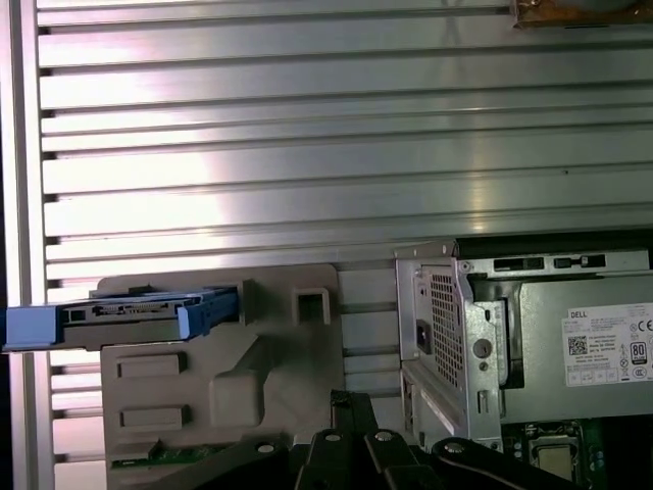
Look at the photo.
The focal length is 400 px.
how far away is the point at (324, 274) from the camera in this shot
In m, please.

0.370m

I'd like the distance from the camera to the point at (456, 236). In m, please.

0.379m

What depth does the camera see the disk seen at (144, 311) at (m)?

0.217m

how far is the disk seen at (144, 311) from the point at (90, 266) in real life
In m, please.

0.195m

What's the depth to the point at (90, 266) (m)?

0.370m

